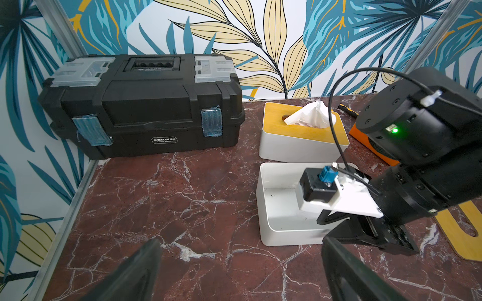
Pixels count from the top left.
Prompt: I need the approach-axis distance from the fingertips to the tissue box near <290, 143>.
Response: 319 millimeters.

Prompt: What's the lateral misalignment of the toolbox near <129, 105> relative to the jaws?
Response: Left 227 millimeters.

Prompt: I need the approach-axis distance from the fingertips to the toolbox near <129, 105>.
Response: 284 millimeters.

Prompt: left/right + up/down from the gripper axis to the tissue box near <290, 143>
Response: Right 124 millimeters / down 89 millimeters.

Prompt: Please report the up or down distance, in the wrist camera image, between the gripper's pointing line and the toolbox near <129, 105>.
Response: Up 8 millimeters.

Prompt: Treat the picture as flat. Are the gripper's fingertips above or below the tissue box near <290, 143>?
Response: Below.

